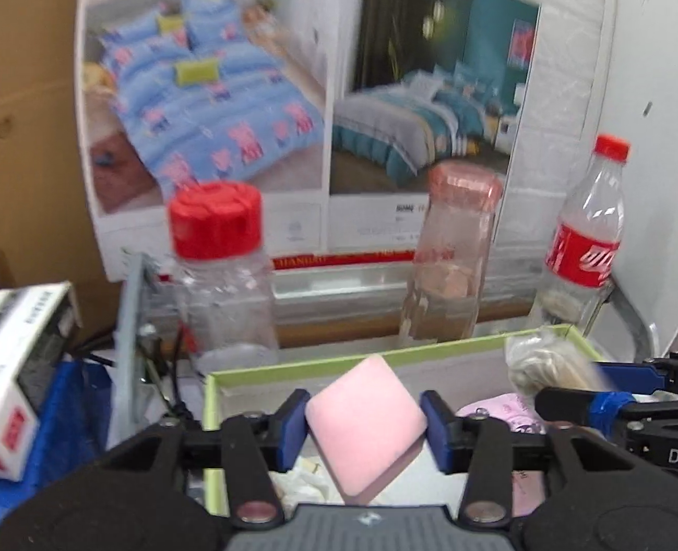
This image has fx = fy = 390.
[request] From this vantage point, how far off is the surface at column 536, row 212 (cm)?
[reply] around 42.6 centimetres
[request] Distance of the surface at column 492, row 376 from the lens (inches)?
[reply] around 11.0 inches
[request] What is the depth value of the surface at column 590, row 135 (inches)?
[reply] around 14.8 inches
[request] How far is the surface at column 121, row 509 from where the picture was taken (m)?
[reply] around 0.051 metres
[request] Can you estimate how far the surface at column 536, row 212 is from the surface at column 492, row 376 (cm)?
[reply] around 24.7 centimetres
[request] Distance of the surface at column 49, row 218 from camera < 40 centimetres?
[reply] yes
